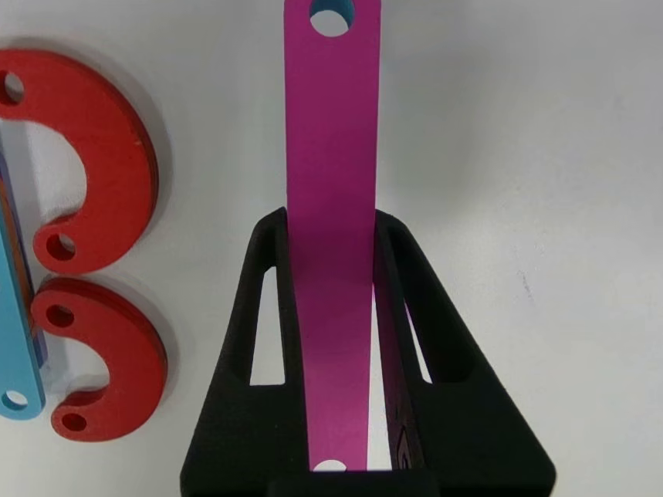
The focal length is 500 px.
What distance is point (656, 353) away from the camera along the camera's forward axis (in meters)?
0.193

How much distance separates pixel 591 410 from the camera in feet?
0.671

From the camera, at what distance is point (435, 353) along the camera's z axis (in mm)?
95

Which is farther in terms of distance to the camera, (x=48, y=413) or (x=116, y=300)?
(x=48, y=413)

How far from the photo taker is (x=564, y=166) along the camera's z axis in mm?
160

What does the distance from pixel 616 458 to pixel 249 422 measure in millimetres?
204

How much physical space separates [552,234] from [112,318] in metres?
0.152

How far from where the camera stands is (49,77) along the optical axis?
0.132 meters

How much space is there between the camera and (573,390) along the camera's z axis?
200mm

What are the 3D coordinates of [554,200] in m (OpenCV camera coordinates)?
(0.071, -0.015, 0.165)

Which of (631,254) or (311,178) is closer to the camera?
(311,178)

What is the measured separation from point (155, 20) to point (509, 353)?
0.538ft

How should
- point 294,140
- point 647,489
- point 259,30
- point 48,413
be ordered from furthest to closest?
point 647,489, point 48,413, point 259,30, point 294,140

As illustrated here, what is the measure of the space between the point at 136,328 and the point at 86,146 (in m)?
0.065

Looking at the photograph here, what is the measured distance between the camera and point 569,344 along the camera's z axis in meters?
0.190

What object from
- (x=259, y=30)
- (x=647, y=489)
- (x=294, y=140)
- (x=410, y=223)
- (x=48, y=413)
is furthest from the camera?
(x=647, y=489)

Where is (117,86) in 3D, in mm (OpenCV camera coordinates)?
(-63, -48, 143)

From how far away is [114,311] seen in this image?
0.546 ft

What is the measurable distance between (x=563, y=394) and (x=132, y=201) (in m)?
0.175

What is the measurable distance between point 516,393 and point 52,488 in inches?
8.06

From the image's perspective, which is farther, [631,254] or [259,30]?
[631,254]

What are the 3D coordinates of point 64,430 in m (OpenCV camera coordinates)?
(-0.105, 0.072, 0.188)

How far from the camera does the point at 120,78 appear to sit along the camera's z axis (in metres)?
0.142
